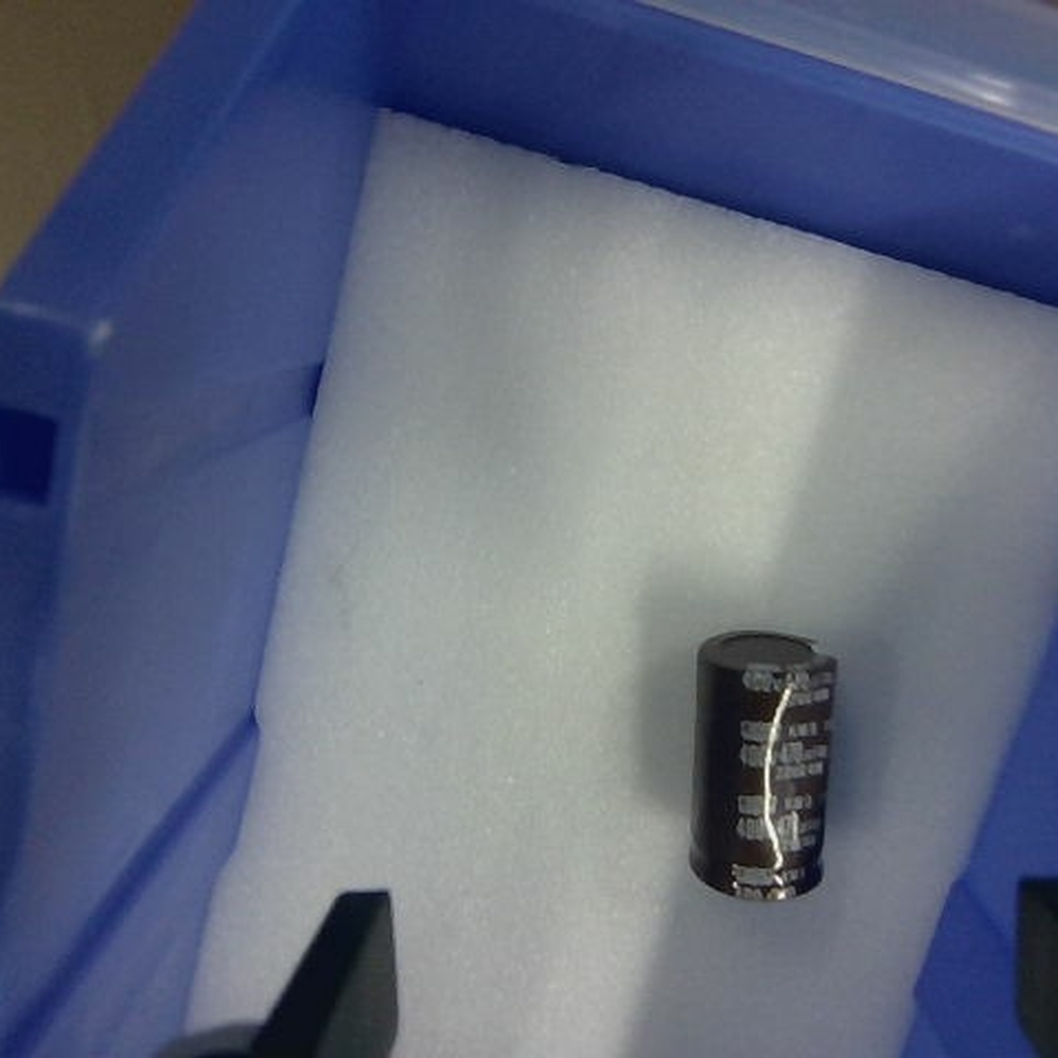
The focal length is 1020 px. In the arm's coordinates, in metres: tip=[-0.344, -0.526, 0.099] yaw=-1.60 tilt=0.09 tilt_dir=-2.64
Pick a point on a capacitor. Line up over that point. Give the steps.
Capacitor: at (765, 688)
Where the gripper would land: (651, 687)
Error right in the picture ~ 0.024 m
Error up in the picture ~ 0.010 m
Picture right, in the arm's axes = (cos(yaw), sin(yaw)) = (cos(-1.60), sin(-1.60)) = (-0.029, -1.000)
Picture up, in the arm's axes = (-sin(yaw), cos(yaw)) = (1.000, -0.029)
Move = error right * picture right + error up * picture up = 0.024 * (-0.029, -1.000) + 0.010 * (1.000, -0.029) = (0.009, -0.024) m
Goal = tip + move = (-0.344, -0.526) + (0.009, -0.024) = (-0.335, -0.550) m
Length of the move = sqrt(0.009**2 + (-0.024)**2) = 0.026 m
Lined up already (within 0.02 m)? 0.026 >= 0.02, so no
